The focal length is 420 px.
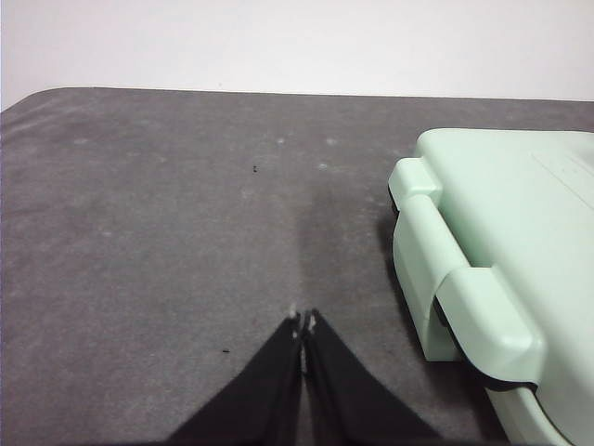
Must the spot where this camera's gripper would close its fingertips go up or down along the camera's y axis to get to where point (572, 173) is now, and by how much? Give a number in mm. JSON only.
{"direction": "up", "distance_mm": 62}

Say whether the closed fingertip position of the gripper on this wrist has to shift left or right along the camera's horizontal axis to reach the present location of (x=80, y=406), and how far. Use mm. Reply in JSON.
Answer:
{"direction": "left", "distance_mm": 117}

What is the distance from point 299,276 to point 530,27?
1.960 ft

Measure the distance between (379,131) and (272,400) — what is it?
20.63 inches

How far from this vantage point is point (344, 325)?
0.897ft

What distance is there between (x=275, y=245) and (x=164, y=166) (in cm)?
18.2

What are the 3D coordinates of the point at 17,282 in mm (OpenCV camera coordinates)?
(-199, 41, 294)

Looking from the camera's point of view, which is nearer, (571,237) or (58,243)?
(571,237)

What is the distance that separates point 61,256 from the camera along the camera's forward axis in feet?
1.05

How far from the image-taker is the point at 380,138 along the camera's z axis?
1.781 feet

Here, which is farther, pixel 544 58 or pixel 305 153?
pixel 544 58

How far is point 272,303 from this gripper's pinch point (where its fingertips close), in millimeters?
168

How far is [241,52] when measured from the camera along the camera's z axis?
64.9 cm

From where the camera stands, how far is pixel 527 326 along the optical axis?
0.567 feet

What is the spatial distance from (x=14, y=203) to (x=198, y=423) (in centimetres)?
39.3

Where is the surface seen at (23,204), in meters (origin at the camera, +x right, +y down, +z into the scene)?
(-0.249, -0.017, 0.377)

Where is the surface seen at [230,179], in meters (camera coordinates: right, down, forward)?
(-0.075, -0.045, 0.432)

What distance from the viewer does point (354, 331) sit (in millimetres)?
270

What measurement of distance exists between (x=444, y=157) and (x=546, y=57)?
535 millimetres

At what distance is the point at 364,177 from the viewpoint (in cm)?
45.0

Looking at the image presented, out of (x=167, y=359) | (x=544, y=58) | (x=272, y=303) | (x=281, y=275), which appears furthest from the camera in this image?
(x=544, y=58)

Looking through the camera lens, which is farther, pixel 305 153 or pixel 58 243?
pixel 305 153

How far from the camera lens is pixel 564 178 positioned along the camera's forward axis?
266 millimetres

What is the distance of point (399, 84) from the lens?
69.1 cm

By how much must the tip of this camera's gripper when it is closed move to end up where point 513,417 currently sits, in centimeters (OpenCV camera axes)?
(9.0, 5.4, 6.0)

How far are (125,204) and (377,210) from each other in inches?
9.08

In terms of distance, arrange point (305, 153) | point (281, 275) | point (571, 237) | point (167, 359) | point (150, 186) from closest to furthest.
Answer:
point (571, 237)
point (167, 359)
point (281, 275)
point (150, 186)
point (305, 153)
